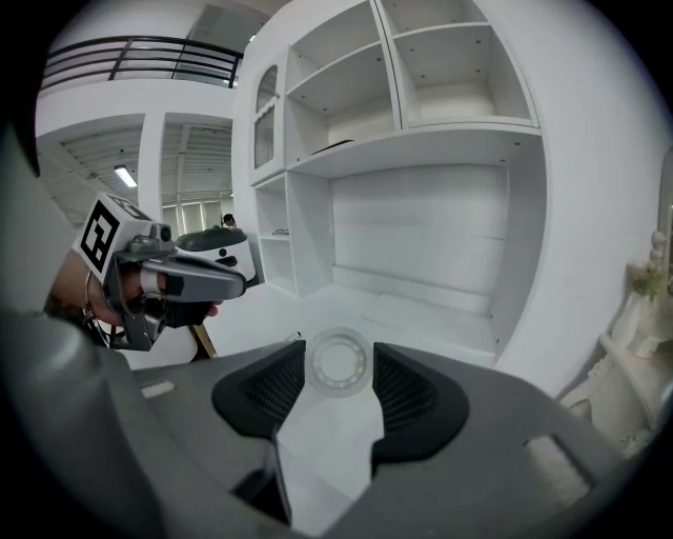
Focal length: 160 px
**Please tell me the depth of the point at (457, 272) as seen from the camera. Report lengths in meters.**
0.477 meters

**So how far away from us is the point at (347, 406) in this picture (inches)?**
9.4 inches

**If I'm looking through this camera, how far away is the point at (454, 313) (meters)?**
0.464 meters

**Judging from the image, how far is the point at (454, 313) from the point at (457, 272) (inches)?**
5.6 inches

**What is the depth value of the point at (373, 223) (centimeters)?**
63.1 centimeters

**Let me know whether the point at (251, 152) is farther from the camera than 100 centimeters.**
No

